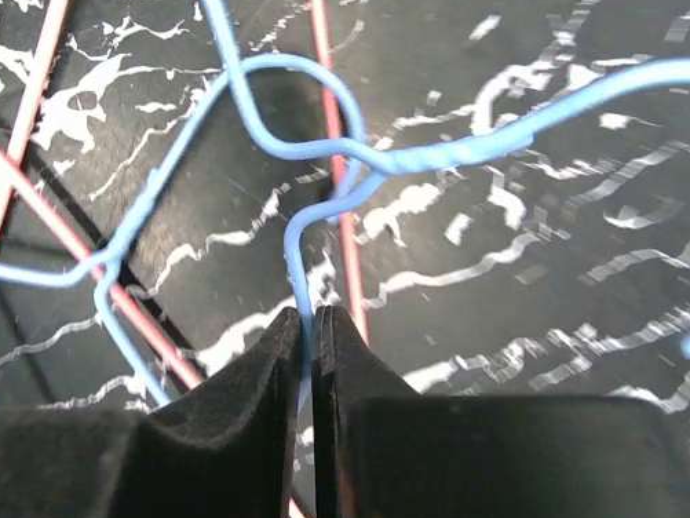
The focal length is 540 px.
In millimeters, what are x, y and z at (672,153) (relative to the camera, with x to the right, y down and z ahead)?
(123, -40, 202)

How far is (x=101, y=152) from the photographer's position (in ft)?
0.58

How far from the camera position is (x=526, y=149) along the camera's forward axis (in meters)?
0.20

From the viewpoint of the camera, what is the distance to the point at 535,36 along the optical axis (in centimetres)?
18.3

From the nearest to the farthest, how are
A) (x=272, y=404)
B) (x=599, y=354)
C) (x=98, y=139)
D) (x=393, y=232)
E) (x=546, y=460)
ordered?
(x=546, y=460)
(x=272, y=404)
(x=98, y=139)
(x=393, y=232)
(x=599, y=354)

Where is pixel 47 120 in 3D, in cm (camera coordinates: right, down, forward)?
(-9.6, -4.5, 17.2)

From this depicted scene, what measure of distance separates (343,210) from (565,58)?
0.311 feet

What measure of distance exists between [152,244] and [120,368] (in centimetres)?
5.0

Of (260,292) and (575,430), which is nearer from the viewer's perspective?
(575,430)

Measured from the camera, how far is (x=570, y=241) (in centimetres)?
20.8

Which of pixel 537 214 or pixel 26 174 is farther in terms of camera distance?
pixel 537 214

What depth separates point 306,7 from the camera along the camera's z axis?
171mm

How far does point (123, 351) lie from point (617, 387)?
0.20 m

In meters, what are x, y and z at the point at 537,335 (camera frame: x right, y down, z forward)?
(0.078, 0.031, 0.219)

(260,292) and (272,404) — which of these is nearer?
(272,404)

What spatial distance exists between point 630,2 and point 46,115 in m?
0.20

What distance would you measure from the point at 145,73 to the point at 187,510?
15.5cm

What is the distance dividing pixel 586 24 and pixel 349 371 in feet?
0.52

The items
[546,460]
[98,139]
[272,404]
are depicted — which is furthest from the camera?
[98,139]

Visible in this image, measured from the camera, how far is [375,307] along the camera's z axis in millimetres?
207

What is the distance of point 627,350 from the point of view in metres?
0.23

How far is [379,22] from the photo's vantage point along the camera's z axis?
0.575 ft

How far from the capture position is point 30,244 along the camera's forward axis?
0.18 meters
